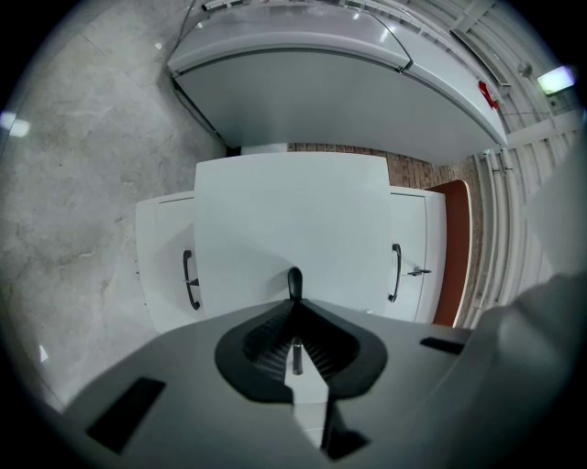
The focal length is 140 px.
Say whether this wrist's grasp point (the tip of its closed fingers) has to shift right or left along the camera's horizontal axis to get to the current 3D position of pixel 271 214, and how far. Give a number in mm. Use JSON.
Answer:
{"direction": "left", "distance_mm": 28}

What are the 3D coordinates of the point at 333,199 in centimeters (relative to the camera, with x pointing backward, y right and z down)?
(-11.6, 3.3, -3.1)

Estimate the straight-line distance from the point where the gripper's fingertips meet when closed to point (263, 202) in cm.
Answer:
8.8

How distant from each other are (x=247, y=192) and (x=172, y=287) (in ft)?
0.861

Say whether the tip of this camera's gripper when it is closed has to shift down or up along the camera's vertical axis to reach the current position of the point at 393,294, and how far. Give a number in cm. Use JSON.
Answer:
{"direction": "down", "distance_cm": 5.4}

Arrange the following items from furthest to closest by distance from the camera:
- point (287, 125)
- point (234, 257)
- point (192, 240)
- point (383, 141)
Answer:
point (383, 141), point (287, 125), point (192, 240), point (234, 257)

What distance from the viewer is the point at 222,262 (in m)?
0.114

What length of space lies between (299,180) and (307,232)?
45mm

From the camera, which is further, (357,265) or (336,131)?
(336,131)

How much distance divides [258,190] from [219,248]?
0.202 feet

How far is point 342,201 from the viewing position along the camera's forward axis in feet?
0.381

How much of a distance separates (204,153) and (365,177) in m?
0.618

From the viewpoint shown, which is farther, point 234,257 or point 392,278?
point 392,278

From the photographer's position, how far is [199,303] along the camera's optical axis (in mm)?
209

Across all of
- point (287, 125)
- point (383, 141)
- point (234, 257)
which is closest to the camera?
point (234, 257)

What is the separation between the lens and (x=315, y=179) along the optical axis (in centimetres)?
11.5

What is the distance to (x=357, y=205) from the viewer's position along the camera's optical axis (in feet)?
0.384

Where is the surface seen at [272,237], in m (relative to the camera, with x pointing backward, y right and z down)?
(-0.114, -0.019, 0.003)

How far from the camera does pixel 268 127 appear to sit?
50.4cm

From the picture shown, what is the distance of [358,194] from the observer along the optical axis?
0.117 metres

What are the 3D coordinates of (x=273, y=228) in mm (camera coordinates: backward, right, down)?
(-114, -18, -5)

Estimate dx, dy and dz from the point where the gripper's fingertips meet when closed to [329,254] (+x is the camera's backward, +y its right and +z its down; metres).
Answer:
(-0.006, 0.022, -0.036)

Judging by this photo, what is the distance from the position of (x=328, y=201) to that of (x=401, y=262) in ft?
0.682

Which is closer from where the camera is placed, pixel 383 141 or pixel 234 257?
pixel 234 257

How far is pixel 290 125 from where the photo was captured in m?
0.492

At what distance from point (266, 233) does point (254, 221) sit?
15mm

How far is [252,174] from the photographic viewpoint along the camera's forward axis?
11.4 centimetres
